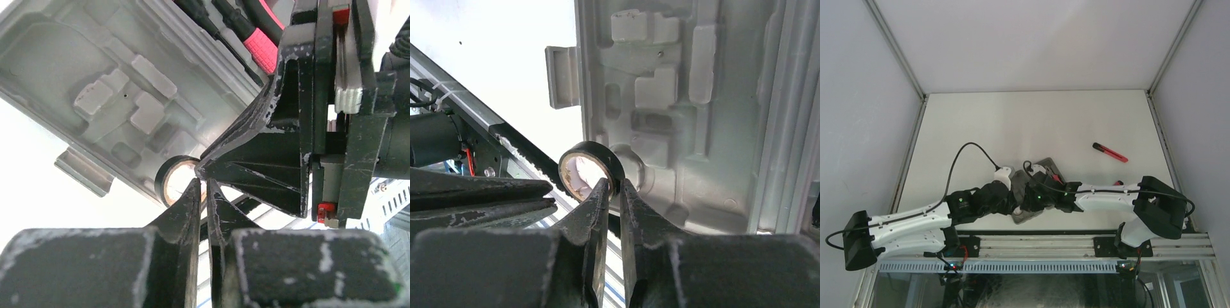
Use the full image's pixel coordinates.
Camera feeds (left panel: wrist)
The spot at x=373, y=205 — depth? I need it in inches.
That's 13.2 in.

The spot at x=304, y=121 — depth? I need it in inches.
That's 3.9 in.

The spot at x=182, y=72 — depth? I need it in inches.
That's 8.8 in.

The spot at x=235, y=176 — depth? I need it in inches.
That's 6.5 in.

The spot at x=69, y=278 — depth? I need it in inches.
That's 1.2 in.

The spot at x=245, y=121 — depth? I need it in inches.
That's 6.0 in.

